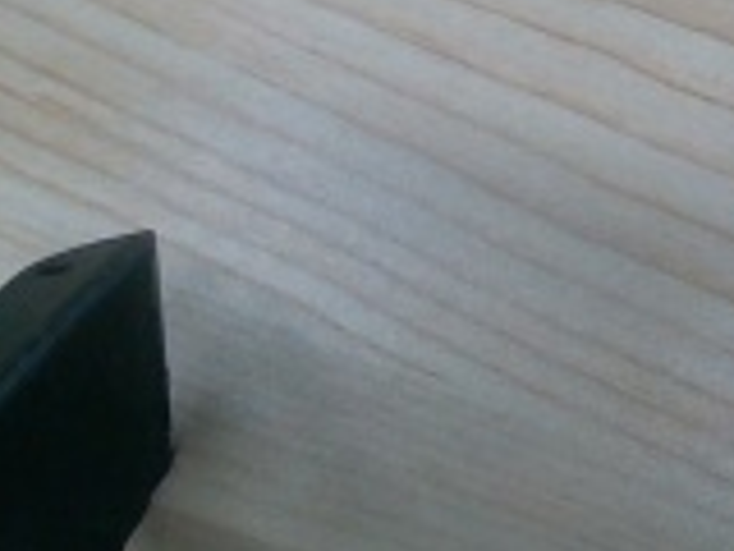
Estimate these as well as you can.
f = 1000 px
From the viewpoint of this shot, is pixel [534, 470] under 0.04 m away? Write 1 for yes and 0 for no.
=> 0
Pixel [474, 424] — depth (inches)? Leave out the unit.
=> 4.0
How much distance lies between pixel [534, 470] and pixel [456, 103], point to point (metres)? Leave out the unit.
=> 0.046
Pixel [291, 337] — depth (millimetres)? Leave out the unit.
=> 108
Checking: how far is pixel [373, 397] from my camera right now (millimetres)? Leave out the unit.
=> 105
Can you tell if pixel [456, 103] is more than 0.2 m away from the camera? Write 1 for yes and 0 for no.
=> 0
